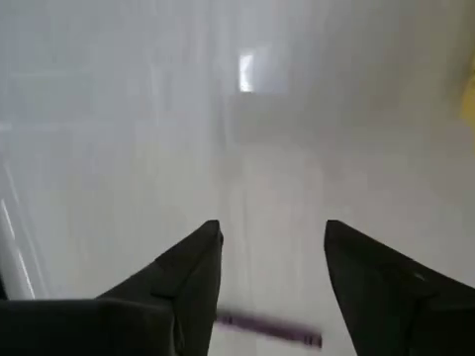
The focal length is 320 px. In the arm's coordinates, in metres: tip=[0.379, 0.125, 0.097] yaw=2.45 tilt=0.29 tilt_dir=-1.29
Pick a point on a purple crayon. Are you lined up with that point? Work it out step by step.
Purple crayon: pixel (268, 329)
Going straight down, the gripper lands at: (295, 185)
Gap right in the picture ≈ -0.018 m
Gap up in the picture ≈ -0.112 m
Picture right, in the arm's axes = (cos(yaw), sin(yaw)) = (cos(2.45), sin(2.45)) = (-0.770, 0.638)
Picture up, in the arm's axes = (-sin(yaw), cos(yaw)) = (-0.638, -0.770)
Move = gap right · picture right + gap up · picture up = -0.018 · (-0.770, 0.638) + (-0.112) · (-0.638, -0.770) = (0.085, 0.075) m
Target = tip + move = (0.379, 0.125) + (0.085, 0.075) = (0.464, 0.200) m
Length of the move = √(0.085² + 0.075²) = 0.113 m
Lined up (within 0.02 m)? 0.113 ≥ 0.02, so no
